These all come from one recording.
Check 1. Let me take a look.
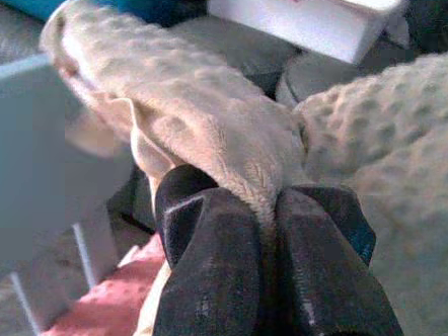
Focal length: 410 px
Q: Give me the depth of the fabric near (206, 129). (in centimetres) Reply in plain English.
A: Seen from the camera, the fabric near (206, 129) lies at a depth of 10.9 cm.
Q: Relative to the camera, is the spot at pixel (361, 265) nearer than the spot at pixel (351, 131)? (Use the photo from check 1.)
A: yes
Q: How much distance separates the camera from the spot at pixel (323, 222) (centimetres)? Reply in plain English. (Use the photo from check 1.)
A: Measured from the camera, the spot at pixel (323, 222) is 7.6 cm away.
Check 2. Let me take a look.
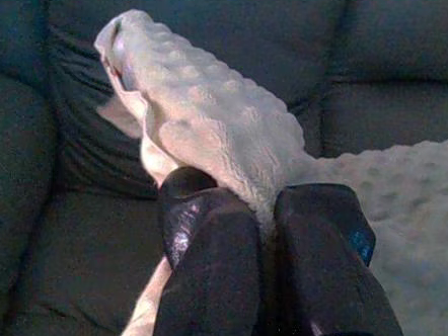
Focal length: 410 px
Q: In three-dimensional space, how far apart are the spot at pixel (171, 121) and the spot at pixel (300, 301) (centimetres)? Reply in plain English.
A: The spot at pixel (300, 301) lies at a distance from the spot at pixel (171, 121) of about 7.2 cm.
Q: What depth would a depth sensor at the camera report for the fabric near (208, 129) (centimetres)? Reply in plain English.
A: The depth at the fabric near (208, 129) is 10.9 cm.
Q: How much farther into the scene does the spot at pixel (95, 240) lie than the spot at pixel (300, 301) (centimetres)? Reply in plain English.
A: The spot at pixel (95, 240) sits deeper in the scene than the spot at pixel (300, 301), by 52.0 cm.
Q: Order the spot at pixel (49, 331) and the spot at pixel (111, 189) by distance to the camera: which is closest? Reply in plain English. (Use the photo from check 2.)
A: Of the spot at pixel (49, 331) and the spot at pixel (111, 189), the lower depth value goes to the spot at pixel (49, 331).
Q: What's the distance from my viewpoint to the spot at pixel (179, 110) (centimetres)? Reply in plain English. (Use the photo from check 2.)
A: The z-distance from the camera to the spot at pixel (179, 110) is 12.1 cm.
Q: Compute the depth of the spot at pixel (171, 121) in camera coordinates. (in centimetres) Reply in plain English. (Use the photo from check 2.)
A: Along the camera's viewing axis, the spot at pixel (171, 121) is 11.9 cm out.
